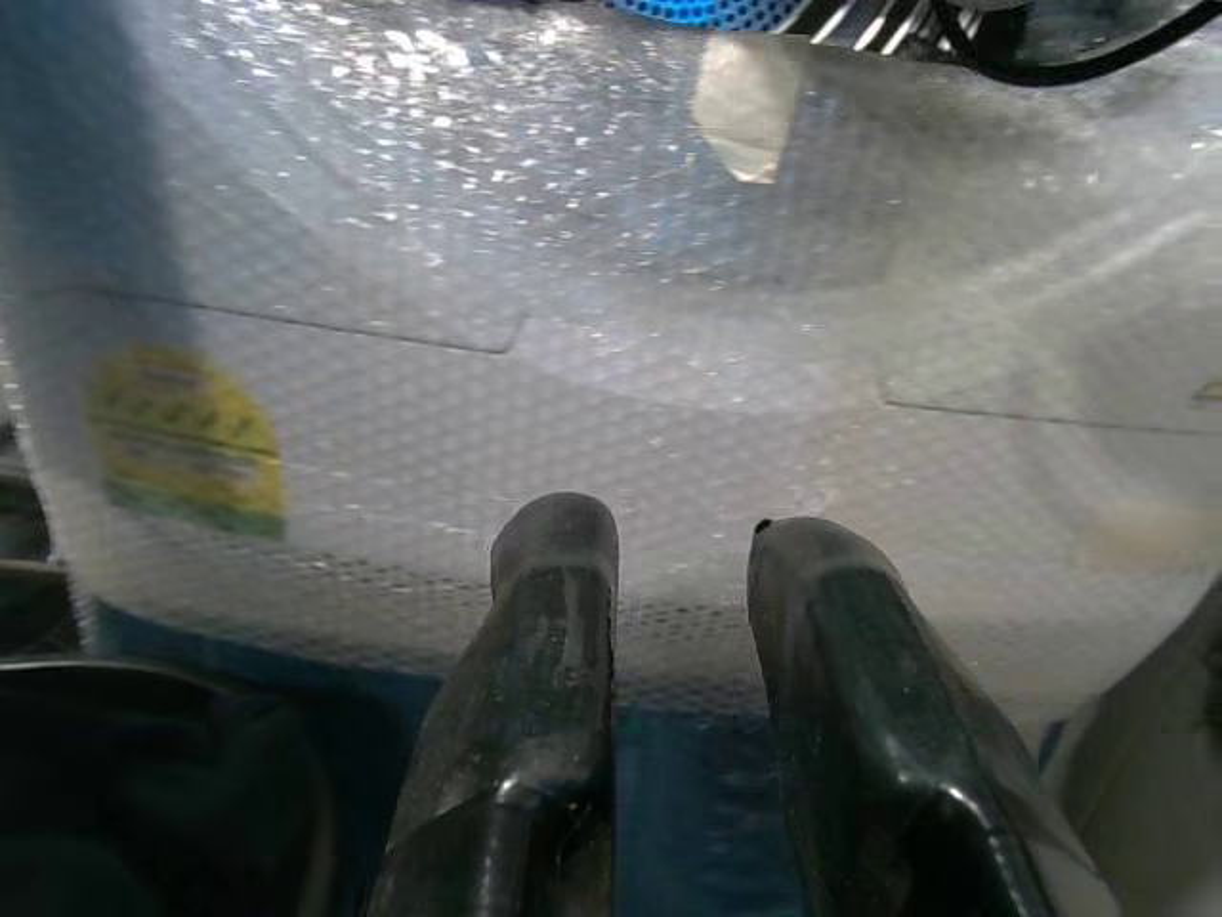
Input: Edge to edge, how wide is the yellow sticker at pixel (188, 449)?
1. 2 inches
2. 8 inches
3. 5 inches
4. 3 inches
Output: 4.
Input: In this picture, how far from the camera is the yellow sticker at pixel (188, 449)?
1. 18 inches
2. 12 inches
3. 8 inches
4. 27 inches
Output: 2.
